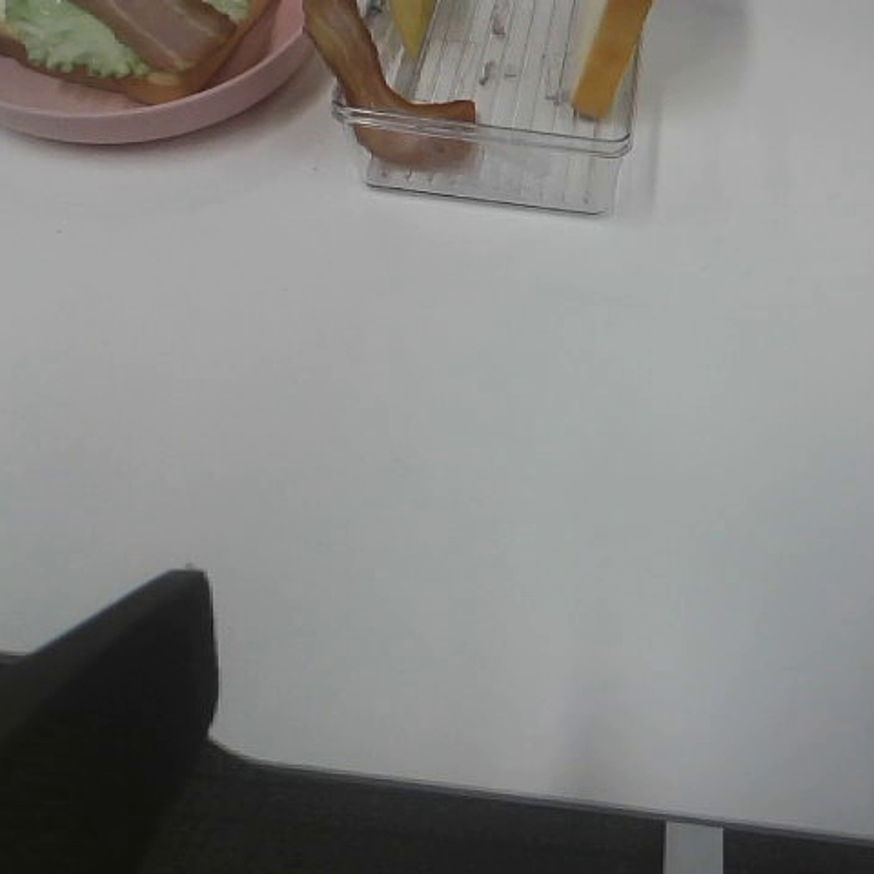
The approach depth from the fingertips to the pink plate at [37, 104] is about 0.364 metres.
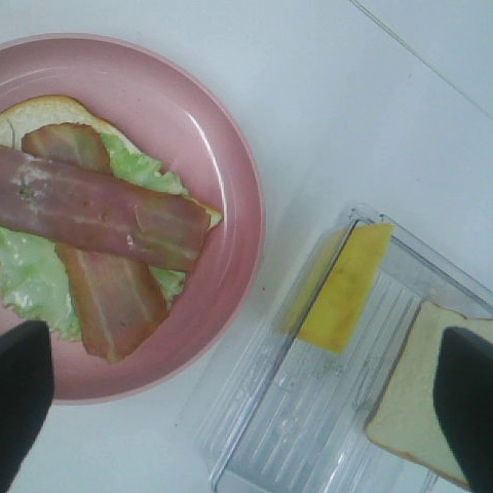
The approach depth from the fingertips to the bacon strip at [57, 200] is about 0.164 metres.
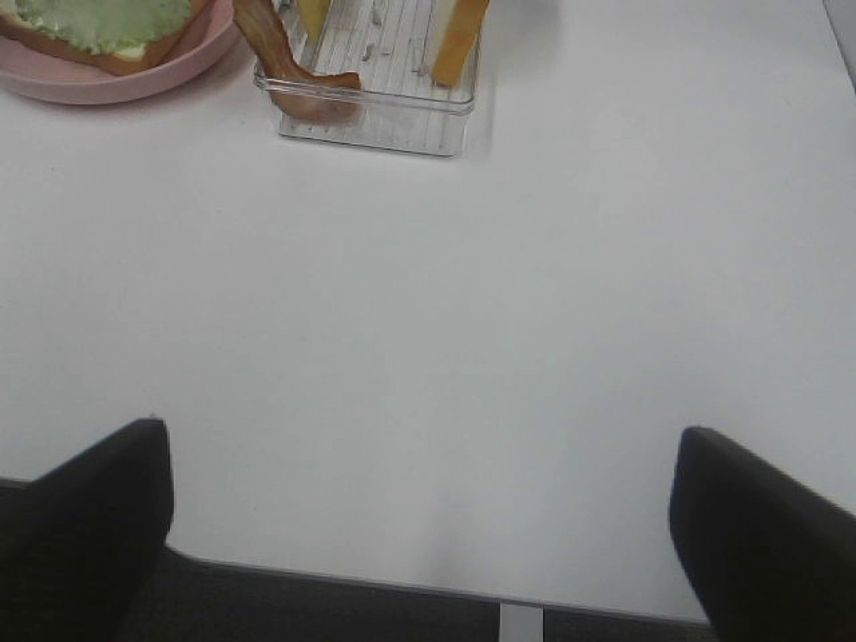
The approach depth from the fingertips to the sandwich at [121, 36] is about 0.362 metres.
